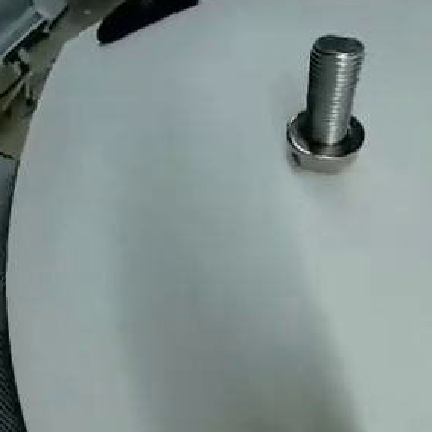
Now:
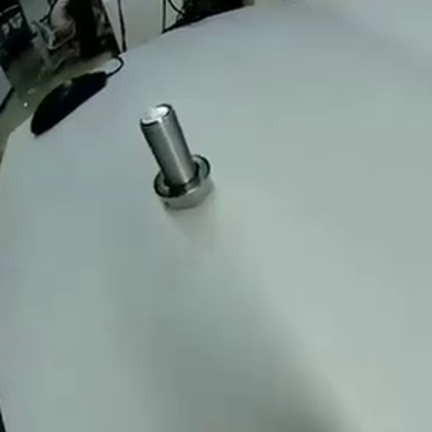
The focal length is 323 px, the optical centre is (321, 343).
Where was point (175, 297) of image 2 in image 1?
[302, 287]
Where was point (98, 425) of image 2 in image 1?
[168, 431]
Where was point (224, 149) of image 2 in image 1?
[363, 116]
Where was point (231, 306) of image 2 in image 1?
[375, 316]
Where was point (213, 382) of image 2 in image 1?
[343, 405]
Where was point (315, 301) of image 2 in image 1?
out of view
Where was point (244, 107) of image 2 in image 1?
[381, 74]
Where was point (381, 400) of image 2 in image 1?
out of view
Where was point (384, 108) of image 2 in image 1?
out of view
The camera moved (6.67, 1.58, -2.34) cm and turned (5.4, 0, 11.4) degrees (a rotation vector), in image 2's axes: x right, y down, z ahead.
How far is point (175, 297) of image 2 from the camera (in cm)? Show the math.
Match in image 1: (302, 287)
Lens distortion: too large to triangulate
Estimated depth ≈ 15.9 cm
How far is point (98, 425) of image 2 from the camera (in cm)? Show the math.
Match in image 1: (168, 431)
Lens distortion: too large to triangulate
Estimated depth ≈ 14.0 cm
